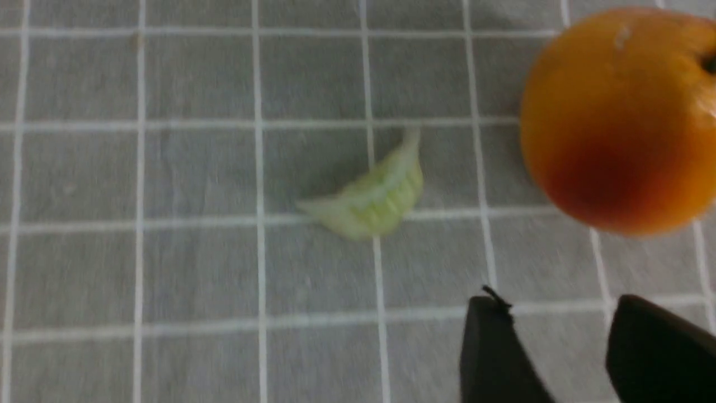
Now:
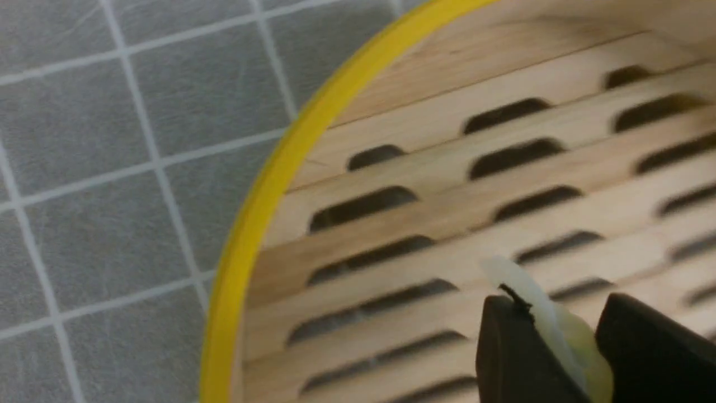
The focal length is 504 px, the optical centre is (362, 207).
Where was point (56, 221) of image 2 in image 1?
out of view
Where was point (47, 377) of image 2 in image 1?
out of view
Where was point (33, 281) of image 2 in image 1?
out of view
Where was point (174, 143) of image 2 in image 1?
out of view
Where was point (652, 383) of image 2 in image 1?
on the gripper
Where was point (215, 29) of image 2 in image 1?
out of view
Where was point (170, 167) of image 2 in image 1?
out of view
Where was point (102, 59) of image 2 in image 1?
out of view
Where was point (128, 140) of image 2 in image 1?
out of view
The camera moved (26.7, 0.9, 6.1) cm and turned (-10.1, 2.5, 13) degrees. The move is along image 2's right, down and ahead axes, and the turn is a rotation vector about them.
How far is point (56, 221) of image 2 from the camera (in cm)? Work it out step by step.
Same point in image 1: out of view, so can't triangulate
Depth by eye: about 16.8 cm
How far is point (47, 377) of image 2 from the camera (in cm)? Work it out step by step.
Same point in image 1: out of view, so can't triangulate
Depth by eye: about 16.5 cm
